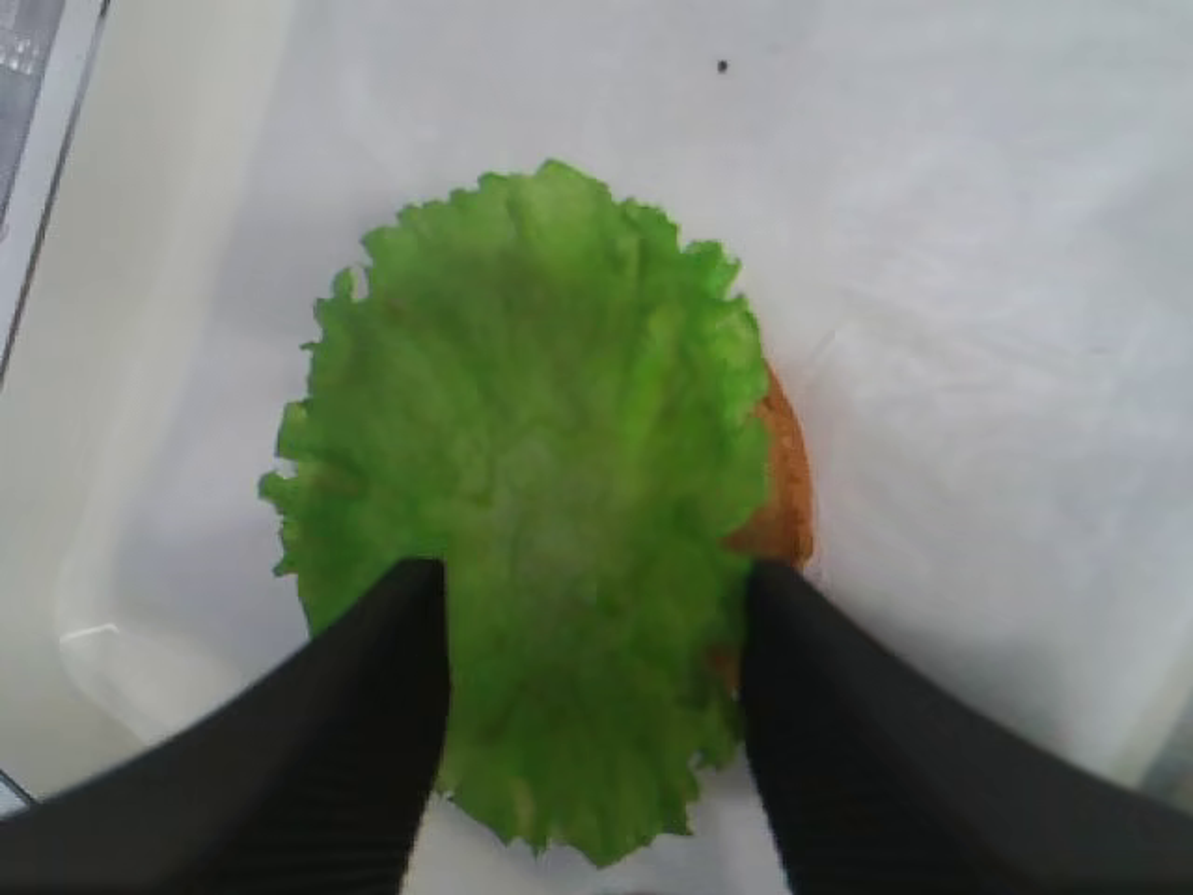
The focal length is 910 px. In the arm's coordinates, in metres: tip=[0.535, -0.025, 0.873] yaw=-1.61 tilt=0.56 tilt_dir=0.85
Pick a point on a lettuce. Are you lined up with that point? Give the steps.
Lettuce: pixel (530, 504)
Spot straight below the gripper: (669, 571)
Gap right in the image ≈ -0.025 m
Gap up in the image ≈ 0.009 m
Image right, in the arm's axes = (cos(yaw), sin(yaw)) = (cos(-1.61), sin(-1.61)) = (-0.039, -0.999)
Image up, in the arm's axes = (-sin(yaw), cos(yaw)) = (0.999, -0.039)
Move = gap right × image right + gap up × image up = -0.025 × (-0.039, -0.999) + 0.009 × (0.999, -0.039) = (0.010, 0.025) m
Target = tip + move = (0.535, -0.025) + (0.010, 0.025) = (0.545, 0.000) m
Length of the move = √(0.010² + 0.025²) = 0.027 m
Lined up (within 0.02 m)? 0.027 ≥ 0.02, so no
